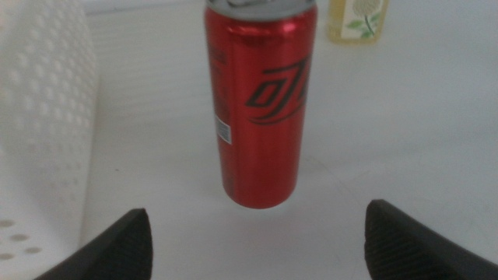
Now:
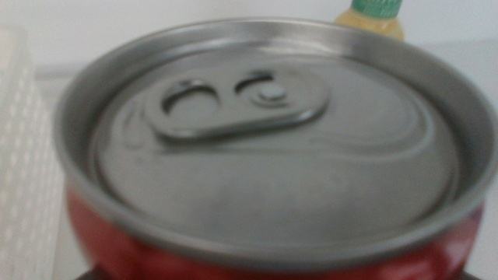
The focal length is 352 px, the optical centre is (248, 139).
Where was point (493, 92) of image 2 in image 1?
out of view
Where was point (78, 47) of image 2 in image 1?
out of view
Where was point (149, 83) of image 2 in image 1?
out of view
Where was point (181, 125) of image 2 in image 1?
out of view
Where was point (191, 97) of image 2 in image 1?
out of view
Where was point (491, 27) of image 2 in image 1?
out of view
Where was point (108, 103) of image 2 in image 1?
out of view
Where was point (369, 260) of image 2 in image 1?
on the gripper
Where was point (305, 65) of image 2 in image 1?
out of view
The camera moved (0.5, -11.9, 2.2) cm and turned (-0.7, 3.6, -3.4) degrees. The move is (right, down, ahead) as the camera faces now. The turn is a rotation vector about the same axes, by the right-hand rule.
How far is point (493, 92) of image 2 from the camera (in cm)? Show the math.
Same point in image 1: out of view, so can't triangulate
Depth by eye ~ 49.4 cm
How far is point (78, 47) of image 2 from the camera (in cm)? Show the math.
Same point in image 1: out of view, so can't triangulate
Depth by eye ~ 43.7 cm
